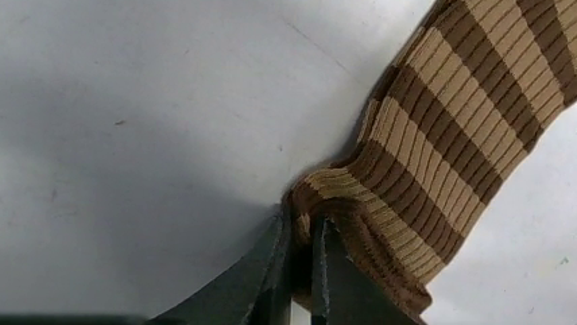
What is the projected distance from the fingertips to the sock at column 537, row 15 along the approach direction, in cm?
6.3 cm

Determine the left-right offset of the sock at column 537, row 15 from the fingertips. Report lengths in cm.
right: 7.2 cm

